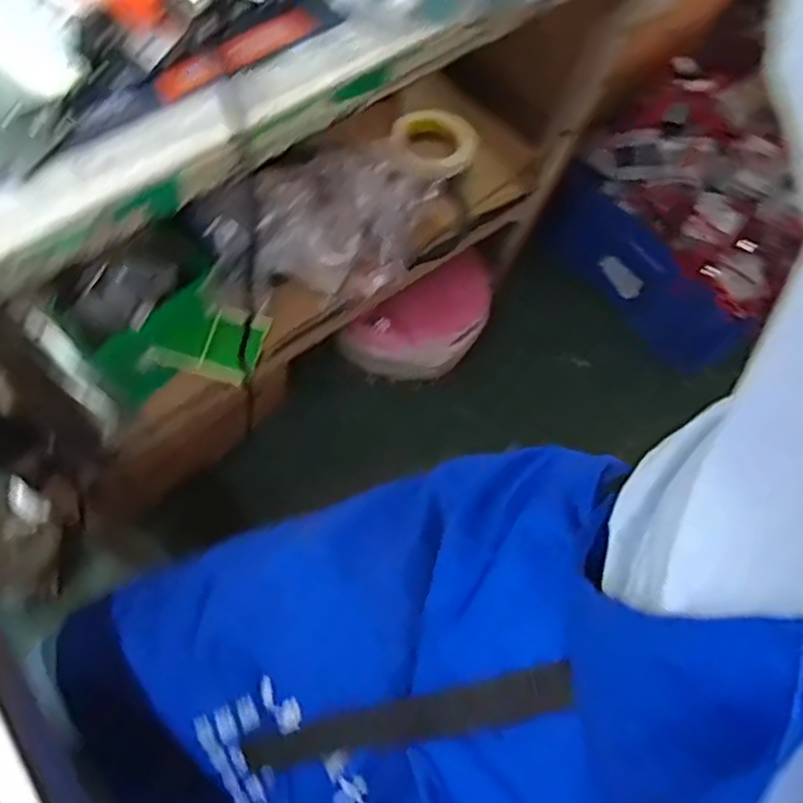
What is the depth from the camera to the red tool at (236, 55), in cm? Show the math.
Edges: (156, 93), (316, 15)
Real size across the line of sight ≈ 13.5 cm
Size in the image = √((316 - 156)² + (93 - 15)²) = 178 px
Focal length ≈ 710 px
Depth = focal length · real size / size in the image = 710 · 13.5 / 178 = 53.8 cm
